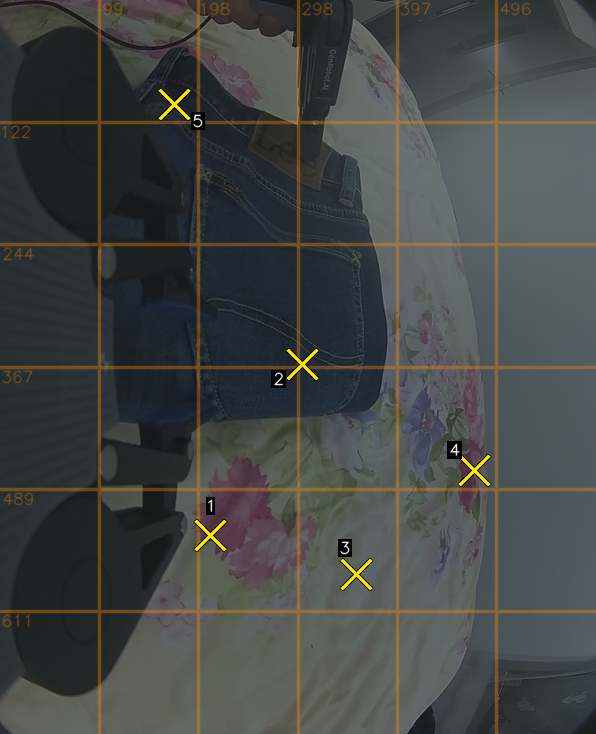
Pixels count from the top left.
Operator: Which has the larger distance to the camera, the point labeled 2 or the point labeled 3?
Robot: point labeled 3
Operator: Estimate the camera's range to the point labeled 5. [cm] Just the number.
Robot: 15.9
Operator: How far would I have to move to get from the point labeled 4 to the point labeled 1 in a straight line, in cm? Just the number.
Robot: 45.4
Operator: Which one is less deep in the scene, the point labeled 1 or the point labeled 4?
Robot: point labeled 1
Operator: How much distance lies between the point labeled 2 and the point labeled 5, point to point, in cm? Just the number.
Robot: 18.2
